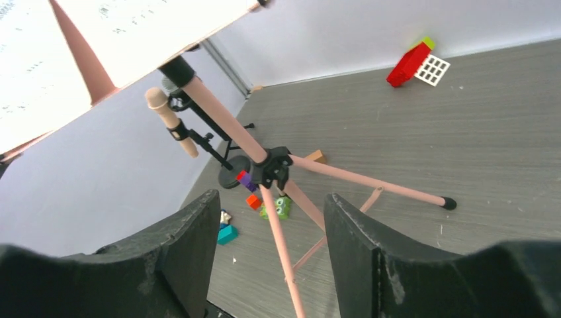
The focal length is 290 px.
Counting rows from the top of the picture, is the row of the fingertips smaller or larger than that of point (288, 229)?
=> smaller
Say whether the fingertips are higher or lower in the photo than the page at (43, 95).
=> lower
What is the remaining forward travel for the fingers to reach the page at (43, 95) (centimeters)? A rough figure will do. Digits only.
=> 11
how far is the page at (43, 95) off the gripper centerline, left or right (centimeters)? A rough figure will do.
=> 19 left
